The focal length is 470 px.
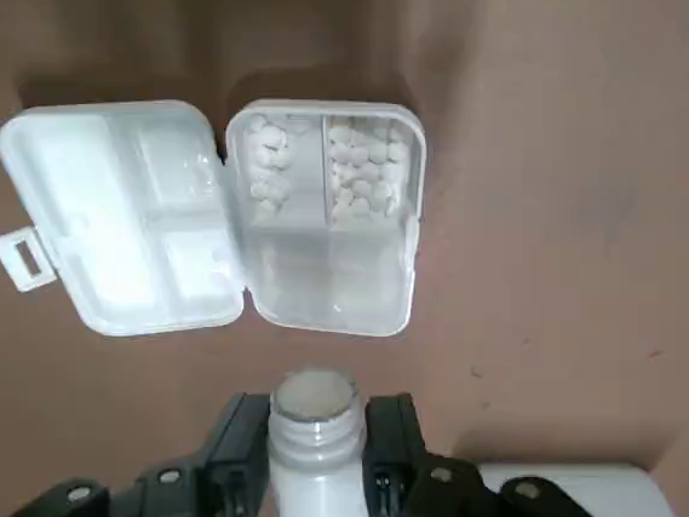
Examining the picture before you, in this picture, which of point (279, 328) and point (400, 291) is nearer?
point (400, 291)

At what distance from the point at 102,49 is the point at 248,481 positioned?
0.157 meters

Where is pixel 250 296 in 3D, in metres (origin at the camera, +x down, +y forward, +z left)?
(0.020, 0.244, 0.049)

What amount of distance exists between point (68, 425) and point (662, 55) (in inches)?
15.33

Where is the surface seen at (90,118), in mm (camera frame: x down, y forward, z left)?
(-49, 166, 89)

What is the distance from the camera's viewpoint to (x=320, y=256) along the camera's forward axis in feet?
0.672

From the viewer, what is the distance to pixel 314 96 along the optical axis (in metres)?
0.179

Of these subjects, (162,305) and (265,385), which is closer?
(162,305)

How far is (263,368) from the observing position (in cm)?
27.9

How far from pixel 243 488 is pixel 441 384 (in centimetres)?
19.8

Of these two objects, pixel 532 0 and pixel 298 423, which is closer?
pixel 298 423

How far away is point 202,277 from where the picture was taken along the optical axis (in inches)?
8.61

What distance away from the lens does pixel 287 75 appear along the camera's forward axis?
175 millimetres

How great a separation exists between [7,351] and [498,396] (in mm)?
297

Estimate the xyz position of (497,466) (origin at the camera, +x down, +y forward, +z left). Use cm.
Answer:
(15.1, 33.4, -11.1)

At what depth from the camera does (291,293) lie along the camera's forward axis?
22.0 centimetres

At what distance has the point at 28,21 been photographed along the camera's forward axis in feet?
0.545

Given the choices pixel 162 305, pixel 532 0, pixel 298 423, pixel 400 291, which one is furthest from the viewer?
pixel 162 305

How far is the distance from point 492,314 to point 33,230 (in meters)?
0.215

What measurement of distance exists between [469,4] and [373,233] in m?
0.089

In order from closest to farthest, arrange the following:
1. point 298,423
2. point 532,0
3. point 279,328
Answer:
point 298,423 → point 532,0 → point 279,328

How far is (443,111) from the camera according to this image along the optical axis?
0.599 feet

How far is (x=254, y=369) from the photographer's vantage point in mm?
280
